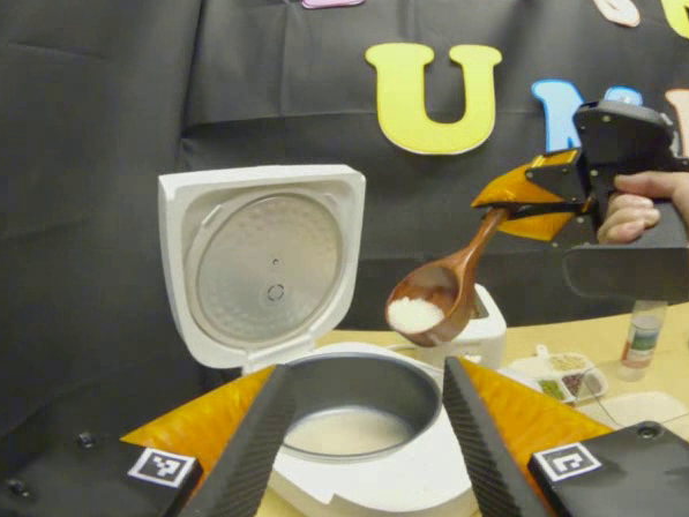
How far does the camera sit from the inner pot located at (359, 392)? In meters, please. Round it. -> About 0.53 m.
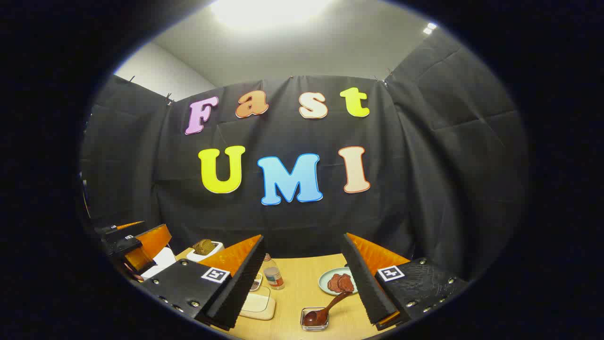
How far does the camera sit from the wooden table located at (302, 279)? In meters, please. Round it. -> About 0.51 m.
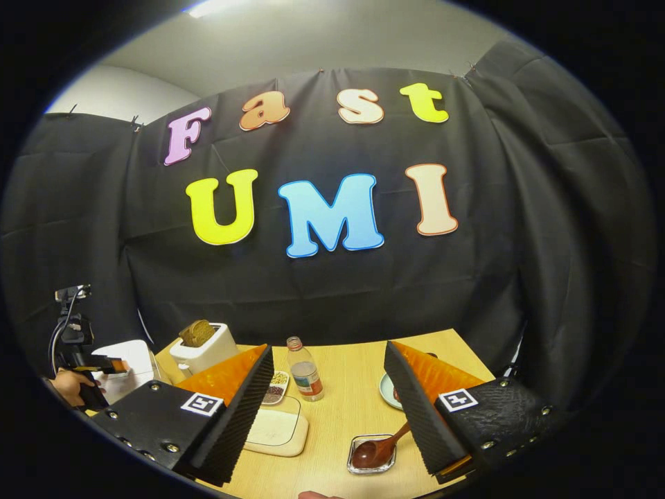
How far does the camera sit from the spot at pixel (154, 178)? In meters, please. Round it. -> About 0.75 m.
